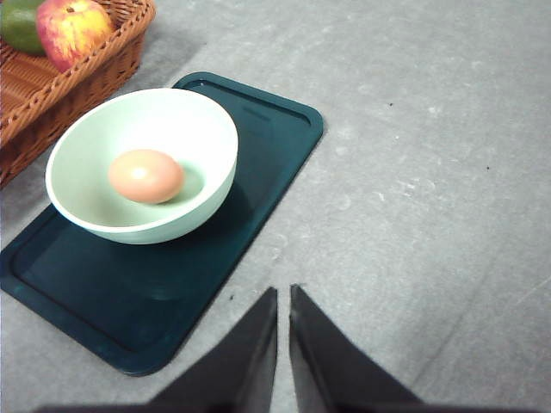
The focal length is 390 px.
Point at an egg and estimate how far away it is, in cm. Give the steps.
Position in the image: (145, 176)
Opposite edges: (109, 170), (183, 181)
Span in the image = sqrt((183 - 109)^2 + (181 - 170)^2) = 75 px
Physical span ≈ 5.4 cm
Distance = focal length * physical span / span in the image = 390 * 5.4 / 75 = 28.1 cm
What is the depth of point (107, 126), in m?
0.305
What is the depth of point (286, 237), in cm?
30.3
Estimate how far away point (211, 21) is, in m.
0.472
